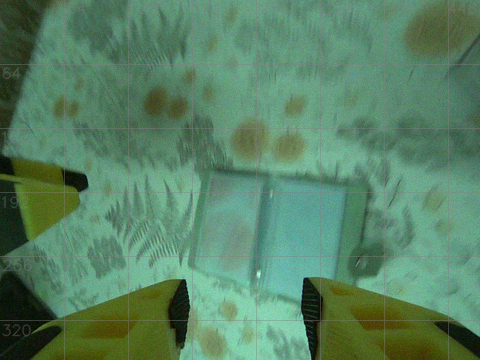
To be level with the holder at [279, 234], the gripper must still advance 139 millimetres.
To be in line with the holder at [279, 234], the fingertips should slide 32 millimetres right.
